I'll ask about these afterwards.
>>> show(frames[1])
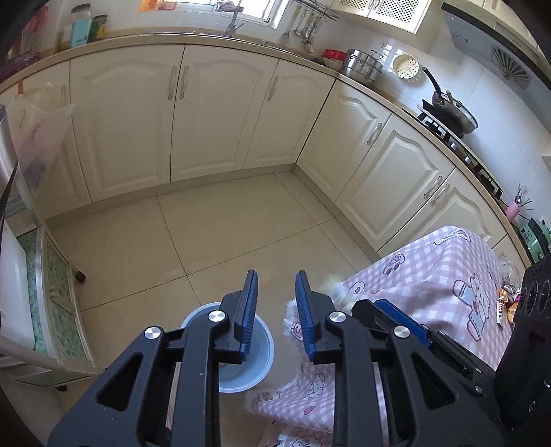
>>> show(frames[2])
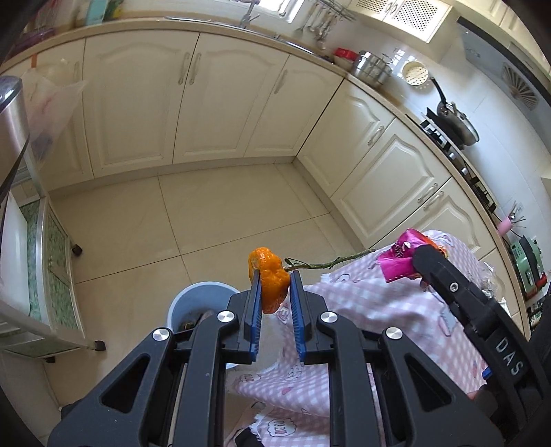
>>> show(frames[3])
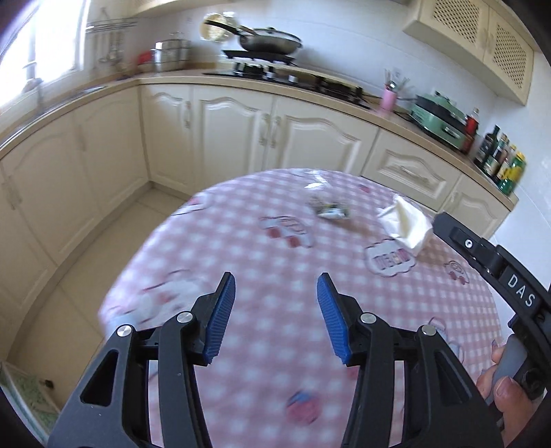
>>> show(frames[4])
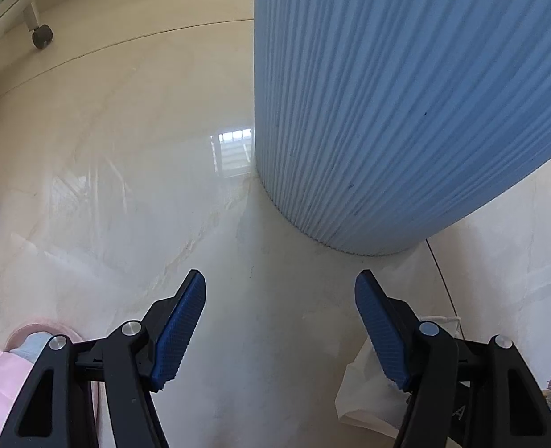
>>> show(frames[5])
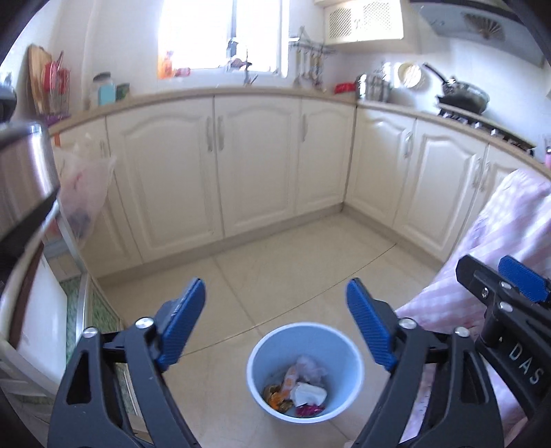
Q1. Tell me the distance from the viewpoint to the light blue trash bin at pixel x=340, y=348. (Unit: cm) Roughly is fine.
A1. 41

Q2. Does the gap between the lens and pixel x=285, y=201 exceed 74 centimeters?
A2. yep

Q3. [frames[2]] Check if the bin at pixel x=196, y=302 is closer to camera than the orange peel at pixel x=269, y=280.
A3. nope

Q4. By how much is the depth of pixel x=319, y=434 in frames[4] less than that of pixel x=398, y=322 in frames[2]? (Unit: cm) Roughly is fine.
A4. 6

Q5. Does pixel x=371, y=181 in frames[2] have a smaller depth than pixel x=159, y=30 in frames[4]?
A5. nope

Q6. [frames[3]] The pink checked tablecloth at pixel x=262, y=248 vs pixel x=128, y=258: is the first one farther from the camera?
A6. nope

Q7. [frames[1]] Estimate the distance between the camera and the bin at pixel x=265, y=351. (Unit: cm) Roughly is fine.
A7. 49

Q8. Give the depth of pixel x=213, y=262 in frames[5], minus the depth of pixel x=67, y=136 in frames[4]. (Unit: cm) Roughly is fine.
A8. 79

